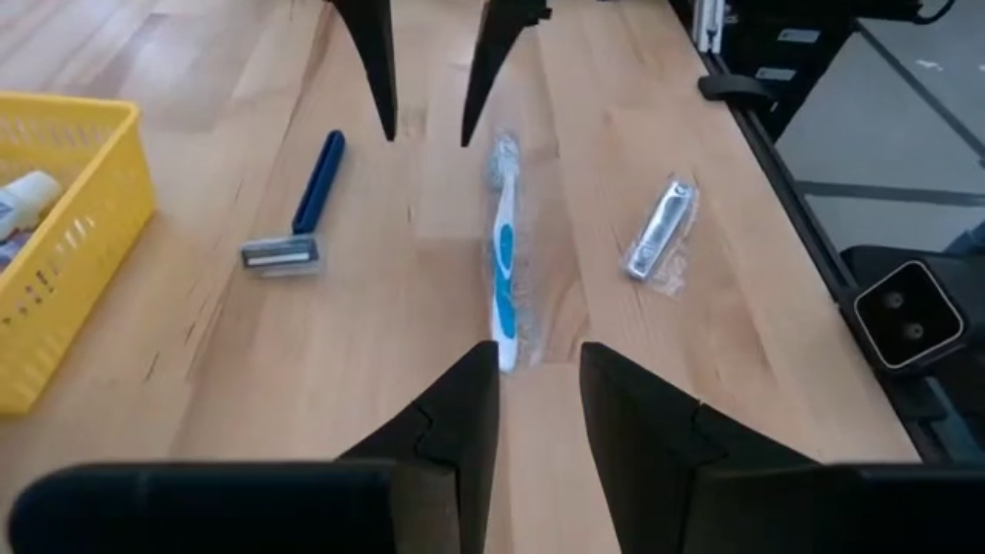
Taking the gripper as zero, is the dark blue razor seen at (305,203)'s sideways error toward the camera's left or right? left
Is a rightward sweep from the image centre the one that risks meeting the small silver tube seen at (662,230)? yes
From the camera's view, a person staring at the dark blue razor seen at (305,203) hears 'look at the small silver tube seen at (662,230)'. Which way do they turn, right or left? right
